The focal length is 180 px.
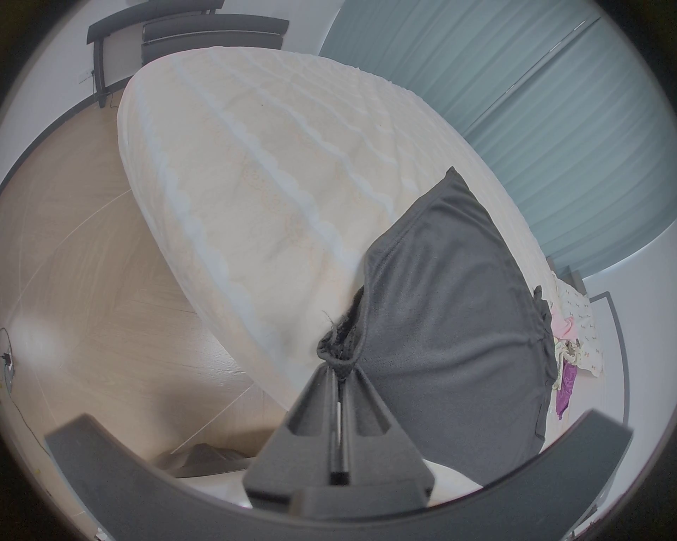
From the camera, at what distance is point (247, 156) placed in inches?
4.98

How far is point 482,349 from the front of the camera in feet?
0.511

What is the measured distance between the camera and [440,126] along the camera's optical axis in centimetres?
58.9

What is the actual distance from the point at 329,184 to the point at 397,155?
0.522ft

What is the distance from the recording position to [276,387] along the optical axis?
4.12 inches

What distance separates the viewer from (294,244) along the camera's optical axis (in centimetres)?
11.8

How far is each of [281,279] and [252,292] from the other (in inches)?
0.74

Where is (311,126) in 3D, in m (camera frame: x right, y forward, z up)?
(-0.030, 0.177, 0.166)

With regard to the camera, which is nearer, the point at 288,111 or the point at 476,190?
the point at 288,111

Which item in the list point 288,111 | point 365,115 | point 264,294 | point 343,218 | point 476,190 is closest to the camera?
point 264,294

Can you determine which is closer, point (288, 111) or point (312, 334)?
point (312, 334)

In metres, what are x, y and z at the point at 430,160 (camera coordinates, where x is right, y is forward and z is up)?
(0.177, 0.293, 0.210)

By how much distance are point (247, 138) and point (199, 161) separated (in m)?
0.049

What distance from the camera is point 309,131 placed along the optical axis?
17.2cm

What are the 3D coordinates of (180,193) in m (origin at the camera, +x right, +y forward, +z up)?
(-0.114, 0.101, 0.056)

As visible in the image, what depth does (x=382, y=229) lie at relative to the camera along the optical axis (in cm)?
15.7

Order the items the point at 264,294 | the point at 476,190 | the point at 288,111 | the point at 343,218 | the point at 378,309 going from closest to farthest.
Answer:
1. the point at 264,294
2. the point at 378,309
3. the point at 343,218
4. the point at 288,111
5. the point at 476,190

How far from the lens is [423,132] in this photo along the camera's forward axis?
1.237ft

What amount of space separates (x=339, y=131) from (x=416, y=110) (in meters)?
0.608

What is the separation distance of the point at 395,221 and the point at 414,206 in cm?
4.5

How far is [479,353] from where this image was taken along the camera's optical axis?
15.4 cm

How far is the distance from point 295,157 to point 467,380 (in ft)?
0.875

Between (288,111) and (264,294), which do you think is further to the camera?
(288,111)
